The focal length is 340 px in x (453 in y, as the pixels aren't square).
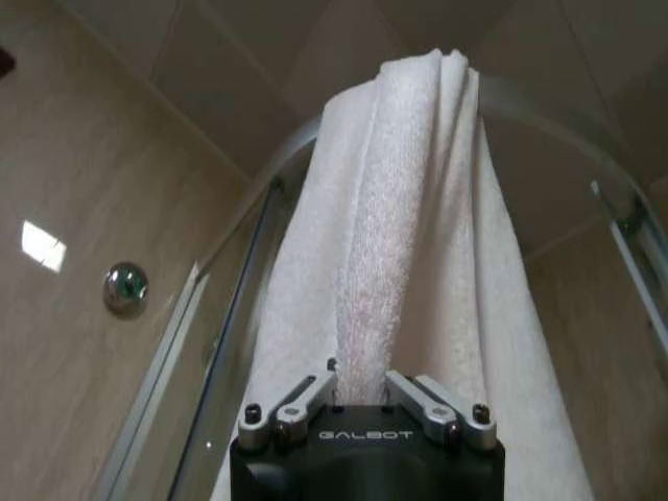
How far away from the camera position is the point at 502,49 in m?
0.80

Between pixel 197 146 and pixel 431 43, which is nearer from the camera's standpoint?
pixel 431 43

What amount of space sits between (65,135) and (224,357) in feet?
2.30

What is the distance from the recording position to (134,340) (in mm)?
770

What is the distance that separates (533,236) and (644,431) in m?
0.45

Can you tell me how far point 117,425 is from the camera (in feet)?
2.28

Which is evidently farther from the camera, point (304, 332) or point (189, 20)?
point (189, 20)

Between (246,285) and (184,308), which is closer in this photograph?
(246,285)

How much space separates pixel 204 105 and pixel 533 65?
906mm

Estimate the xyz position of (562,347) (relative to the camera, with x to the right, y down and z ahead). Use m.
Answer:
(0.636, 0.193, 0.948)

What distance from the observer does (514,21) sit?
765 millimetres

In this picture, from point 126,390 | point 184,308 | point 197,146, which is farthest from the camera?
point 197,146

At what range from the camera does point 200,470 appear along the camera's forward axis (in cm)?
38.1

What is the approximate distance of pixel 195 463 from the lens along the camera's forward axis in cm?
38.7

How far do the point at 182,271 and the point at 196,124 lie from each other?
1.265 feet

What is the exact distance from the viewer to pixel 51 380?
2.130 ft

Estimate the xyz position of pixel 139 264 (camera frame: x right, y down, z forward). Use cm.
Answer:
(-48.4, 1.6, 83.4)

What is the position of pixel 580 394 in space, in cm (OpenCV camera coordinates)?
(63.0, 26.7, 86.7)

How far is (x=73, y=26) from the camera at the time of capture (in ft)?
3.04

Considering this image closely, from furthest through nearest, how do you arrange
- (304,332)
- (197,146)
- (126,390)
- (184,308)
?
1. (197,146)
2. (184,308)
3. (126,390)
4. (304,332)

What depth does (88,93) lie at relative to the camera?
0.89 meters

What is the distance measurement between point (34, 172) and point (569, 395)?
1.35 metres

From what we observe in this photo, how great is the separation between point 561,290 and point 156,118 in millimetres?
1273
